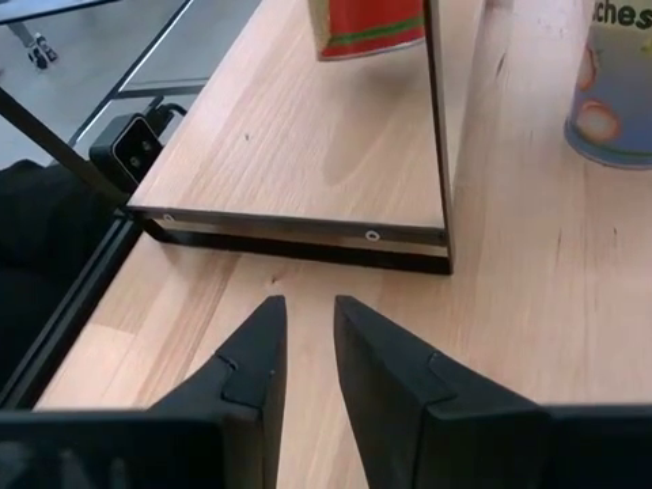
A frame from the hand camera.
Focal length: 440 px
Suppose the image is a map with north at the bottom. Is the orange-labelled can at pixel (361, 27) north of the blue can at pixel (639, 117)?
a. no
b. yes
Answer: a
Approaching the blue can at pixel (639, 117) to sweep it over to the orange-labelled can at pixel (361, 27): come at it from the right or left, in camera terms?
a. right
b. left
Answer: a
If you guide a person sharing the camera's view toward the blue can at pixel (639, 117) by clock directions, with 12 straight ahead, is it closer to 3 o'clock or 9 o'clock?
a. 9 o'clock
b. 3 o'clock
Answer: b
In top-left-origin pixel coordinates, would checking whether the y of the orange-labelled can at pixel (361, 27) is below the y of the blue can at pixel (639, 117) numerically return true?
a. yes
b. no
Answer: a
